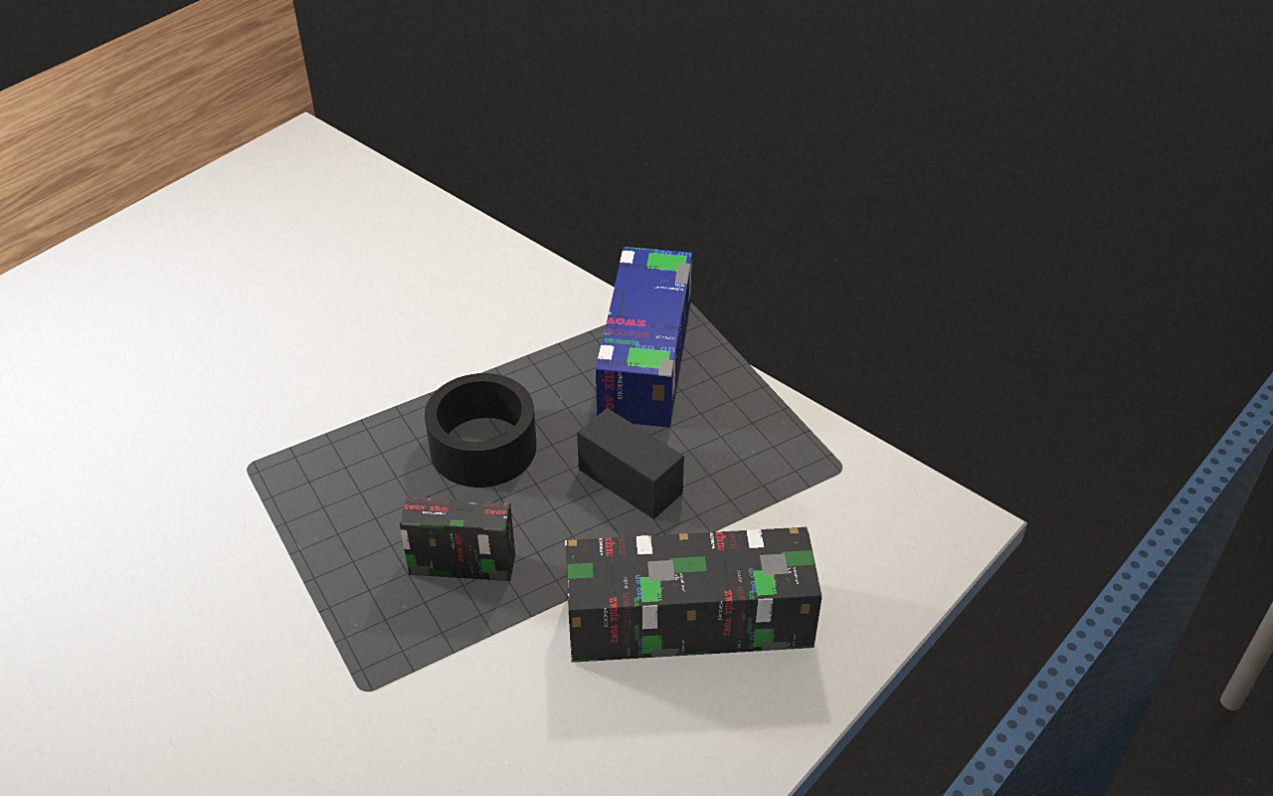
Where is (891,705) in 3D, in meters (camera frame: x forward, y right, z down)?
(1.899, 0.355, 0.429)

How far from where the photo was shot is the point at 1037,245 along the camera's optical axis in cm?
262.4

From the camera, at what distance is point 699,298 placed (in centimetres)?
251.2

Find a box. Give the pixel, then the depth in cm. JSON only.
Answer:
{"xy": [457, 538], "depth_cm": 110.6}

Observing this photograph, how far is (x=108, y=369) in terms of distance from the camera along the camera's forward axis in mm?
1325

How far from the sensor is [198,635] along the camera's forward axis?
1104 millimetres

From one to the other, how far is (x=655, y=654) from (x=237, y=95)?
2.823ft

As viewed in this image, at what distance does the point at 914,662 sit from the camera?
1.108 meters

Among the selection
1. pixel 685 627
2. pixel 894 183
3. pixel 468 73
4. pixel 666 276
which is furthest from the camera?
pixel 468 73

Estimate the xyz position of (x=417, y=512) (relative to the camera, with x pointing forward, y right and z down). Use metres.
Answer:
(1.106, -0.178, 0.093)

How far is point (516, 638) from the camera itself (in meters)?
1.102

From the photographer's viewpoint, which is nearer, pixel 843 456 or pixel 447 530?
pixel 447 530

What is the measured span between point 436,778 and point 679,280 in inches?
20.98

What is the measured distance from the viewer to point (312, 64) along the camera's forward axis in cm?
308.8

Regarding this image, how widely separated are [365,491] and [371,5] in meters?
2.337

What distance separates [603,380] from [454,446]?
14.9cm

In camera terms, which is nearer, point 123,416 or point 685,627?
point 685,627

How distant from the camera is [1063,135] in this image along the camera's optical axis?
9.467 ft
